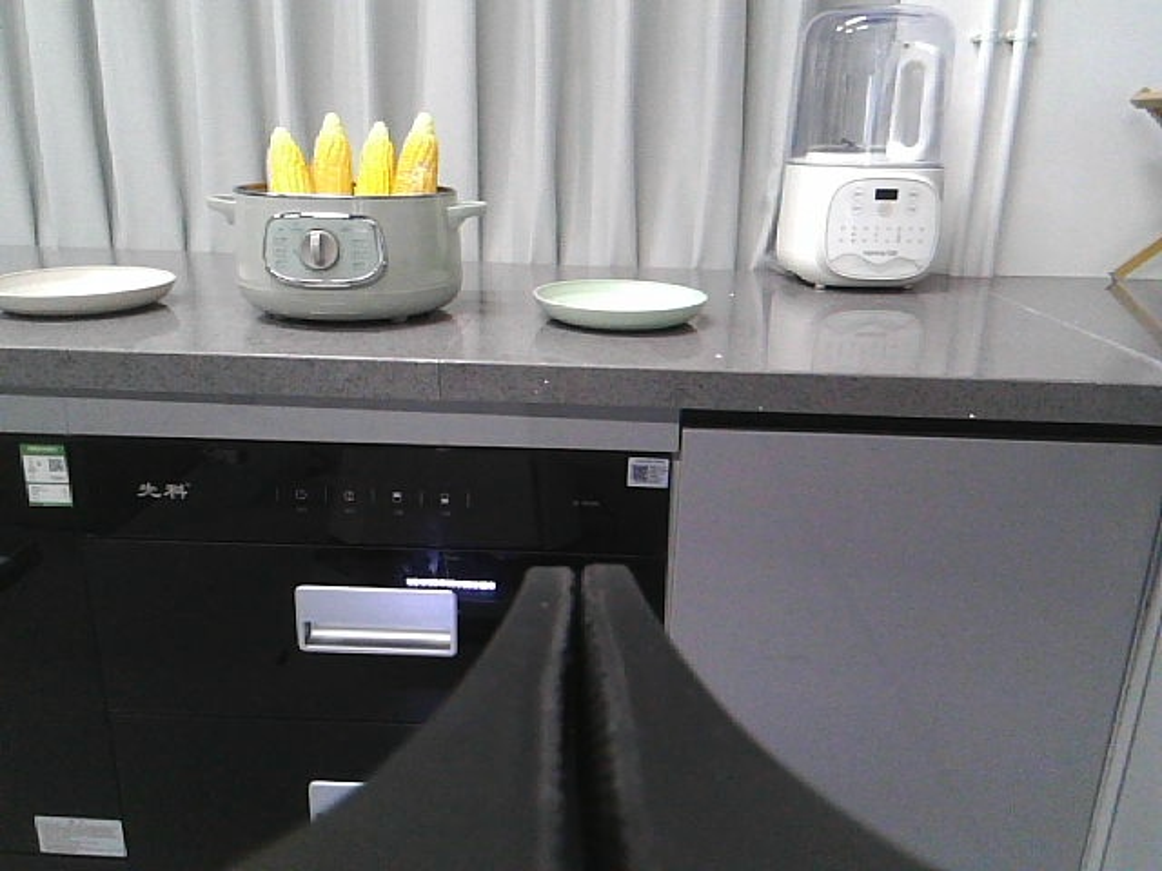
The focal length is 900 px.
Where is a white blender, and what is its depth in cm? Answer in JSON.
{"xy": [863, 155], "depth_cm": 121.2}
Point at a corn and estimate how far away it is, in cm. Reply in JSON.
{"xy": [376, 166], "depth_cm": 105.1}
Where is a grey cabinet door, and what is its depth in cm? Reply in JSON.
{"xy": [890, 636], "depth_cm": 90.2}
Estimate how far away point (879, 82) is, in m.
1.200
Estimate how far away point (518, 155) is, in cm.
138.5
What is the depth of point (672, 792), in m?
0.069
